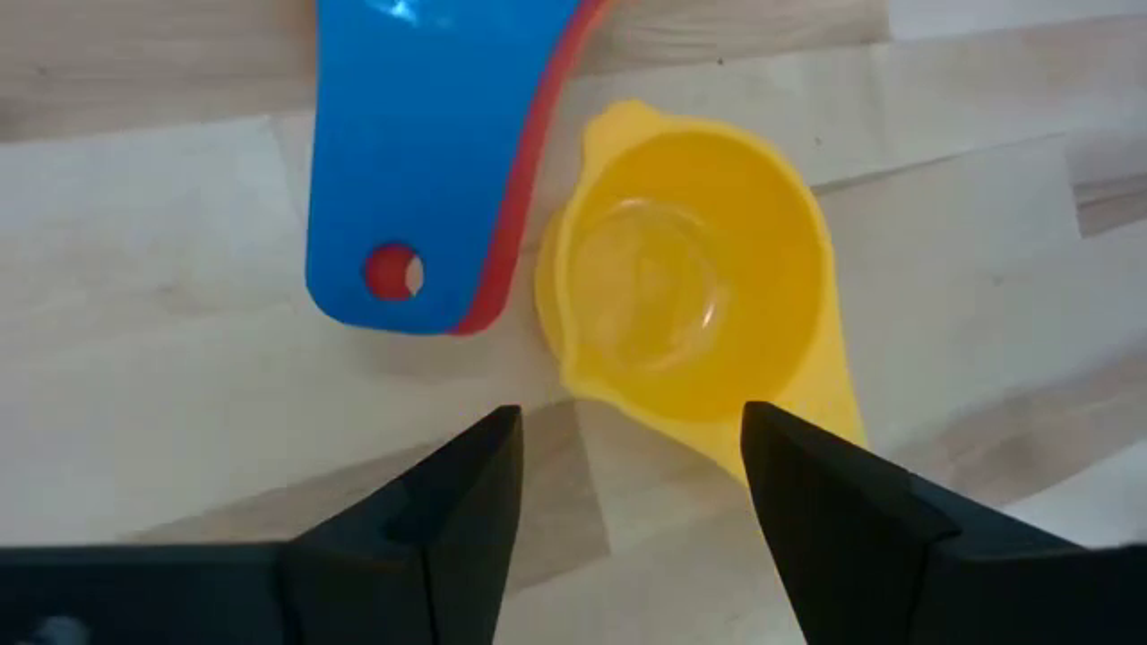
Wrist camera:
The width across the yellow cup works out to 76 millimetres.
